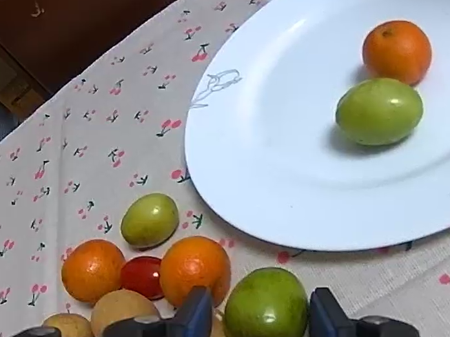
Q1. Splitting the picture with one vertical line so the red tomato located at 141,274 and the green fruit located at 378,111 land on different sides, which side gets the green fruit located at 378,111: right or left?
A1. right

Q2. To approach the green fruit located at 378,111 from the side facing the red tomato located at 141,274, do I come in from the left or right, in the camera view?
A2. left

